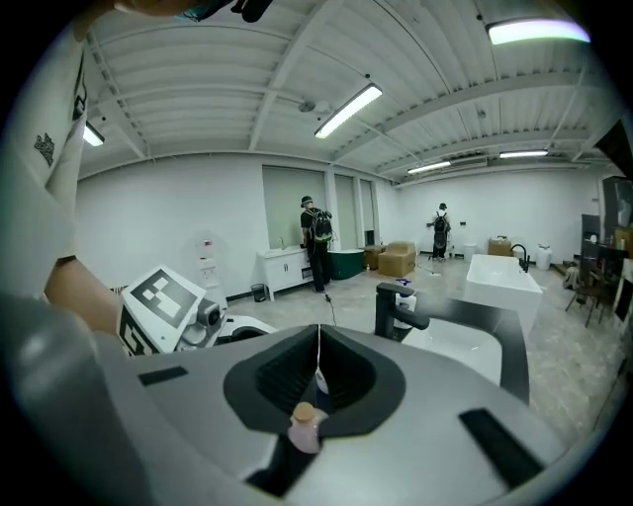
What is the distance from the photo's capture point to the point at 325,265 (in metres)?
2.847

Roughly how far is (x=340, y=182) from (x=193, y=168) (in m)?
3.536

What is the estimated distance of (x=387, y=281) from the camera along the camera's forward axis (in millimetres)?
2948

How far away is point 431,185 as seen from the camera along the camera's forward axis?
412.0 centimetres

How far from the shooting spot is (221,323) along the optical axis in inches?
5.94

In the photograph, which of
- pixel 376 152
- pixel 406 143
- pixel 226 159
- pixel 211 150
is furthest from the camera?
pixel 376 152

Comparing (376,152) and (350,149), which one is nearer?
(350,149)

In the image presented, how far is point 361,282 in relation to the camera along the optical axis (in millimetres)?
3029

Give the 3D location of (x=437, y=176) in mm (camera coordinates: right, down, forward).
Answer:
(3725, -2407, 3683)

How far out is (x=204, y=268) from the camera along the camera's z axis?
208.0 cm

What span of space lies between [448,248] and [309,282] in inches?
182.77

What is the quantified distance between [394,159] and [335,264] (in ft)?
11.356

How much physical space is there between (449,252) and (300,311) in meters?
5.150

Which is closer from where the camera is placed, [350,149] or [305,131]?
[305,131]

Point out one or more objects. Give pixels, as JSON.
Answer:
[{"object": "bottle", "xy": [306, 430]}]

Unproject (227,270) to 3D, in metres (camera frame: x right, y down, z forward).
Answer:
(-1.710, 0.332, 2.536)

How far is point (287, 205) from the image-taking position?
317.9cm

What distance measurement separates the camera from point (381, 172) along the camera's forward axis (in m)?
4.168
